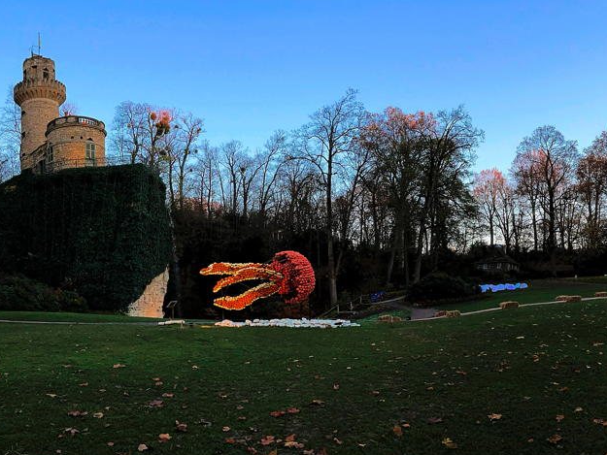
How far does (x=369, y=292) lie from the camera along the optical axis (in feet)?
126

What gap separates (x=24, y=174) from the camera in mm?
31970

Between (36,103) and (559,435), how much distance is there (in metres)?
41.4

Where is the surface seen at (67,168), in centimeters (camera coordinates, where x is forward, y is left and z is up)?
(3150, 1473, 368)

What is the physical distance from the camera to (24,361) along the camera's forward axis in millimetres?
9081

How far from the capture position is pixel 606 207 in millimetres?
49885

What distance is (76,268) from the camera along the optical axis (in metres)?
28.4

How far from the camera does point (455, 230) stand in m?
49.1

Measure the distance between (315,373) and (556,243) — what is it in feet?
158

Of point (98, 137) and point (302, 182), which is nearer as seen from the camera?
point (98, 137)

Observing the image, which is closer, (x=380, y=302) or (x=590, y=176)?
(x=380, y=302)

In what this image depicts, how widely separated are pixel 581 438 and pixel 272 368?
516 cm

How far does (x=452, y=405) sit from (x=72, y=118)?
3290 centimetres

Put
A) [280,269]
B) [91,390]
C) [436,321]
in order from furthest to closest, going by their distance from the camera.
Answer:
[280,269] → [436,321] → [91,390]

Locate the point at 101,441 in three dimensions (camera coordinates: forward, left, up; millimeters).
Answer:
(5251, 2134, -2254)

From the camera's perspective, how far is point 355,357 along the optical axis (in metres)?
10.6

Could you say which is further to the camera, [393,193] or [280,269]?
[393,193]

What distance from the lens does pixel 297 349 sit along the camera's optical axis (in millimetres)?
11638

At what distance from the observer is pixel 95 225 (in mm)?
29471

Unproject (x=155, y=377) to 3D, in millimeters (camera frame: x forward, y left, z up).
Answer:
(8176, 2401, -2424)

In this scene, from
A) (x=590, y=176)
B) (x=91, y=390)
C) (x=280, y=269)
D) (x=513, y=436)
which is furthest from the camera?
(x=590, y=176)

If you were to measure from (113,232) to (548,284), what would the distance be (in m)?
27.0

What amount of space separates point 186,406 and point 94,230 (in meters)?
25.1
